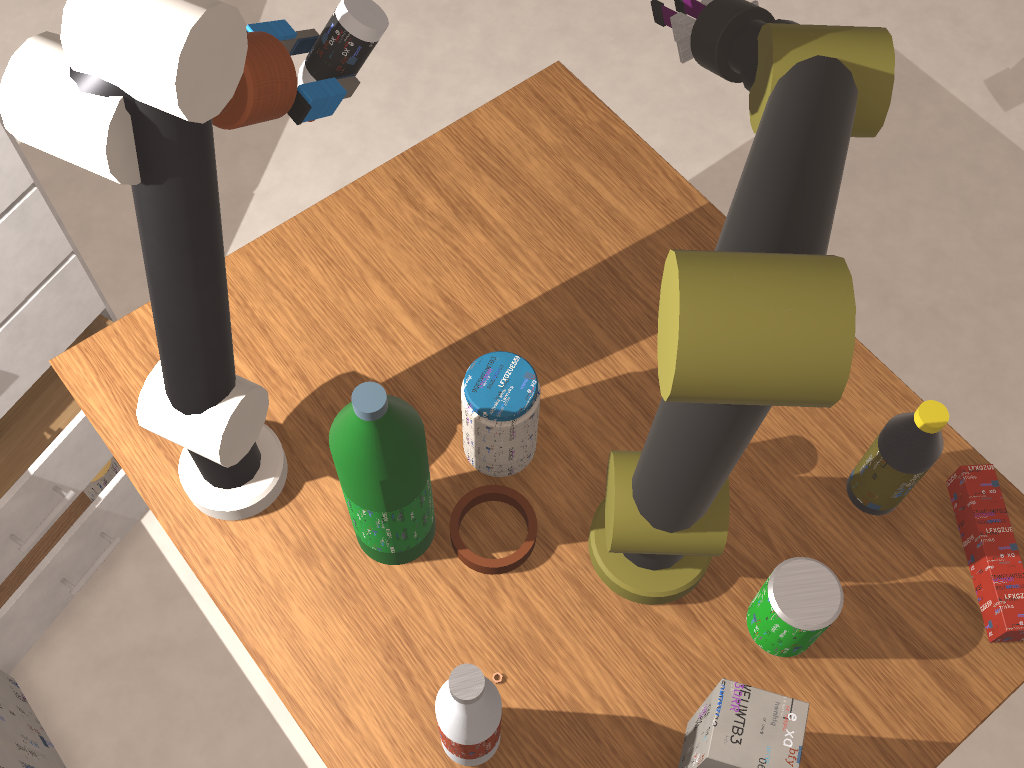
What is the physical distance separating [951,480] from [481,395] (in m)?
0.544

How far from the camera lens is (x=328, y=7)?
2602 millimetres

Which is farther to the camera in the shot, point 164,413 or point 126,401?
point 126,401

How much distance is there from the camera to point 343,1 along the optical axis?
3.329 ft

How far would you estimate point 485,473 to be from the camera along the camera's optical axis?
125.1 cm

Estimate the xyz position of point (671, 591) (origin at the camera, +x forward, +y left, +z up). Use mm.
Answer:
(1164, -166, -216)

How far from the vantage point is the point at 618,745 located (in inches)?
44.21

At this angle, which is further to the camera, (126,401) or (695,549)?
(126,401)

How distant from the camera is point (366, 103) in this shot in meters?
2.467

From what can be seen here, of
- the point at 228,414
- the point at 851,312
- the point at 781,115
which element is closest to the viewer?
the point at 851,312

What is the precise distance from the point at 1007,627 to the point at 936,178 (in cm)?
149.1

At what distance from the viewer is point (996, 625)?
1.161 metres

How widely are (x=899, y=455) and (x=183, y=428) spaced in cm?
70.9

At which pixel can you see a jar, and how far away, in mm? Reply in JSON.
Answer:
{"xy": [500, 413], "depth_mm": 1124}

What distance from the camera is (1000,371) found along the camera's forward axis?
217.8 cm

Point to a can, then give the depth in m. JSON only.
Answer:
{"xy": [794, 606], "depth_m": 1.081}

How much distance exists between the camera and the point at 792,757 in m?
0.933

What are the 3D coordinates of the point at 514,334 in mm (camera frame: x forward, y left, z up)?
(1346, -3, 60)

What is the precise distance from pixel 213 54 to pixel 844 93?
0.528 meters
